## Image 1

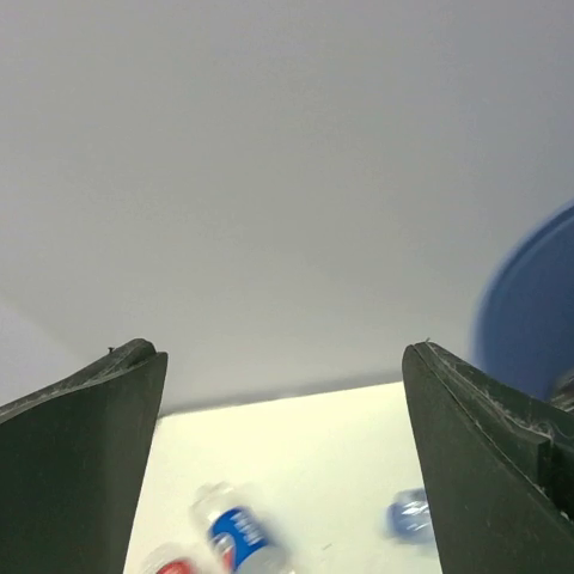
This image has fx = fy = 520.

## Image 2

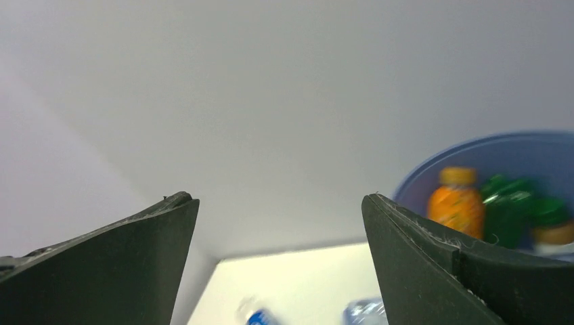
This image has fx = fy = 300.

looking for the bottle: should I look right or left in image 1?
right

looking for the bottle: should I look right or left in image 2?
right

